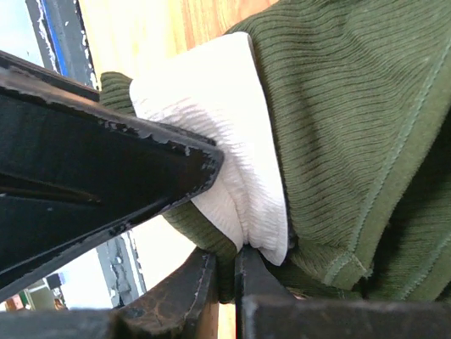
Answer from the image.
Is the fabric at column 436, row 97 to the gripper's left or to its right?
Hmm, right.
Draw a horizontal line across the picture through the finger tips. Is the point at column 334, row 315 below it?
Yes.
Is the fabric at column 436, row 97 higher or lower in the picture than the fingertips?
In the picture, the fabric at column 436, row 97 appears higher than the fingertips.
